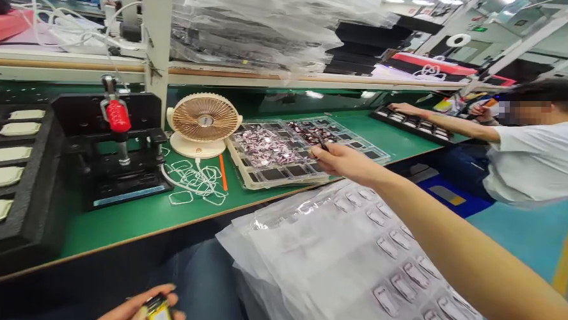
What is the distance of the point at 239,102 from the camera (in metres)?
1.16

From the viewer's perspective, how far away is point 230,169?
20.06 inches

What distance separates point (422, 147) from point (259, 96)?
85.0cm

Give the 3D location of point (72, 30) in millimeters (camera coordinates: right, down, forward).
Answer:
(-434, -354, 274)

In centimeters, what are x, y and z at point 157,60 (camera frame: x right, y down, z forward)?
(-22.4, -23.6, 29.4)

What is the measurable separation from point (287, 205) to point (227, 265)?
9.44 inches

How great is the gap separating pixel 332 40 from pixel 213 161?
0.47 metres

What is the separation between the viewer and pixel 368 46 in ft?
2.23

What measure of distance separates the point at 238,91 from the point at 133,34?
0.84 metres

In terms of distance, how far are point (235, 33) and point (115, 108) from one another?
31.5 cm

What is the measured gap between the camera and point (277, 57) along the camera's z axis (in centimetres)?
43.8

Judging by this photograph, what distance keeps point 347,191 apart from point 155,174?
49.5 centimetres

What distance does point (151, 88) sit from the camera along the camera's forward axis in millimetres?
335

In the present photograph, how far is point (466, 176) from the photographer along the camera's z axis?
156.9 centimetres

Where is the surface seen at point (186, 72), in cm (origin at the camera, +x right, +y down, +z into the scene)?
(-22.1, -26.7, 40.0)

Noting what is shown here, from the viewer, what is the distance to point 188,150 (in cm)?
48.4

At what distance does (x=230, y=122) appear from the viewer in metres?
0.45

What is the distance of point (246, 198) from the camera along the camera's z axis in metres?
0.47
